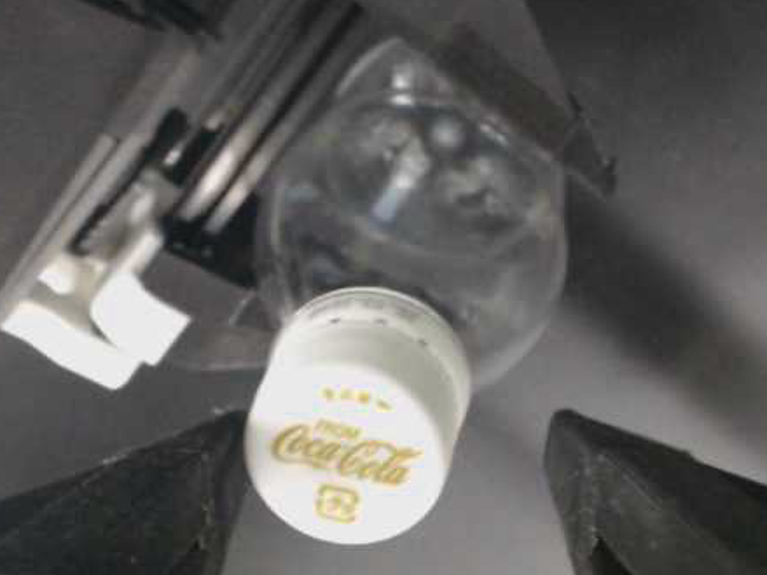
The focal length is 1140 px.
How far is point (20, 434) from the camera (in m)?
0.41
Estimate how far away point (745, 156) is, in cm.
33.5
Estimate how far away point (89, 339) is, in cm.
27.1
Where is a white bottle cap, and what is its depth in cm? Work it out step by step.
Pixel: (364, 394)
Opposite edges: (320, 539), (393, 292)
Size in the image = √((393 - 320)² + (539 - 292)²) = 258 px
Real size ≈ 4.1 cm
Distance = focal length · real size / size in the image = 1140 · 4.1 / 258 = 18.1 cm
